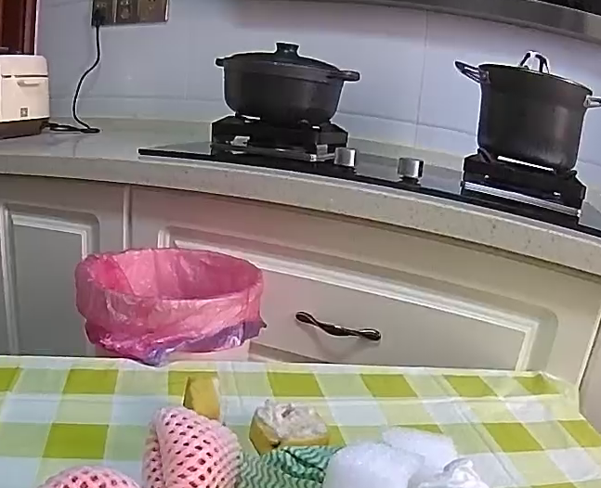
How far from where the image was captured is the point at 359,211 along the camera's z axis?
769 mm

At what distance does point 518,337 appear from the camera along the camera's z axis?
751 mm

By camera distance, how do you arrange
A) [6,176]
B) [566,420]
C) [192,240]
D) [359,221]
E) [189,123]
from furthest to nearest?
1. [189,123]
2. [6,176]
3. [192,240]
4. [359,221]
5. [566,420]

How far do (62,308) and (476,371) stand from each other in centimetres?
75.5

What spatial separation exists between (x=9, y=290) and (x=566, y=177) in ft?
3.514

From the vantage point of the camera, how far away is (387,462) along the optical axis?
369 mm

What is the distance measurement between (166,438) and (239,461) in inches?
2.64

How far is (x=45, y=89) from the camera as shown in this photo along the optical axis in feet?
4.583

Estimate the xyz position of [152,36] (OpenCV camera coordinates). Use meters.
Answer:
(-0.382, -0.586, 1.477)

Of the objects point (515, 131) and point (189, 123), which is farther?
point (189, 123)

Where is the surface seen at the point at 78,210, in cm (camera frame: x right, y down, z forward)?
(-38.6, -7.0, 96.0)

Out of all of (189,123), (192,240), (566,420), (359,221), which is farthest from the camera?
(189,123)

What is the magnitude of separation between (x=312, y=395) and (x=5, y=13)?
63.48 inches

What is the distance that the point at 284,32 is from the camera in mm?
1364

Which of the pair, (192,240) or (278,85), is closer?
(192,240)

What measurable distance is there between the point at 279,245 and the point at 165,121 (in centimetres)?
81.5

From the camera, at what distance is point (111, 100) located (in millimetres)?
1558

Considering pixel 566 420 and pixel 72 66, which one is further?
pixel 72 66

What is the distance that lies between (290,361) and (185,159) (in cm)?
36.6

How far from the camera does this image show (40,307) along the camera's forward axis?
104.7 centimetres

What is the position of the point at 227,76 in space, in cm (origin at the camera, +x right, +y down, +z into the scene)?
(-13.1, -32.4, 106.2)

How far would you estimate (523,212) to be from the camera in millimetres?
783

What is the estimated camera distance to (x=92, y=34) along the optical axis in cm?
153.4
